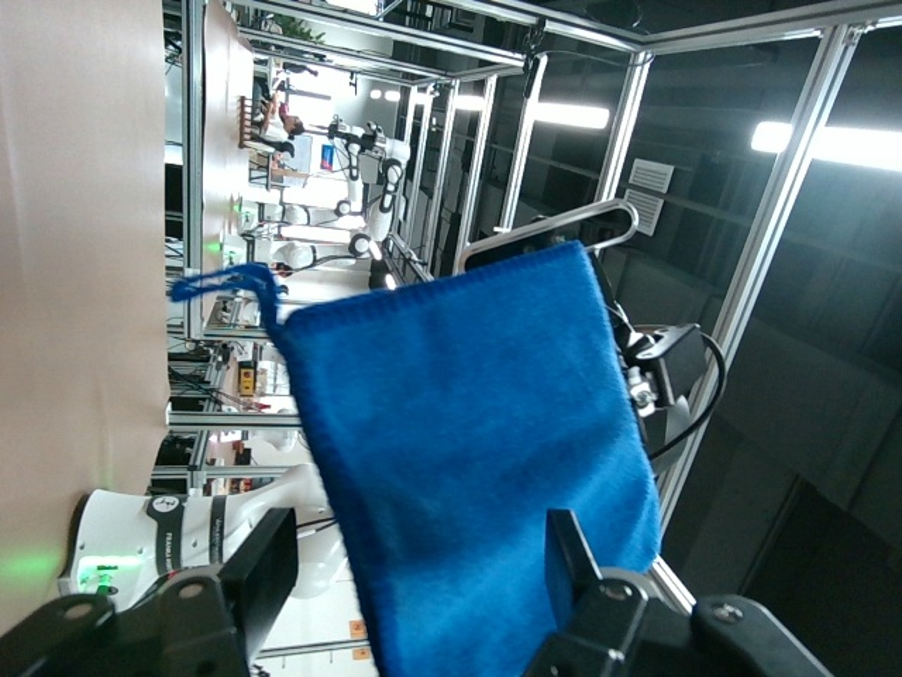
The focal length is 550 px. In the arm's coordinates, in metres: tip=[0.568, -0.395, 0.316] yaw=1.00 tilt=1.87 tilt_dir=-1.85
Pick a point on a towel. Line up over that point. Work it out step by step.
Towel: pixel (465, 452)
Where the gripper would land: (420, 551)
Error right in the picture ≈ 0.017 m
Error up in the picture ≈ -0.030 m (measured in the arm's xy plane; from this camera angle, the point appears above the landing spot)
Picture right, in the arm's axes = (cos(yaw), sin(yaw)) = (cos(1.00), sin(1.00)) = (0.540, 0.841)
Picture up, in the arm's axes = (-sin(yaw), cos(yaw)) = (-0.841, 0.540)
Move = error right × picture right + error up × picture up = 0.017 × (0.540, 0.841) + (-0.030) × (-0.841, 0.540) = (0.034, -0.002) m
Target = tip + move = (0.568, -0.395) + (0.034, -0.002) = (0.602, -0.397) m
Distance to move = √(0.034² + (-0.002)²) = 0.034 m
Lined up before moving (within 0.02 m)? 0.034 ≥ 0.02, so no
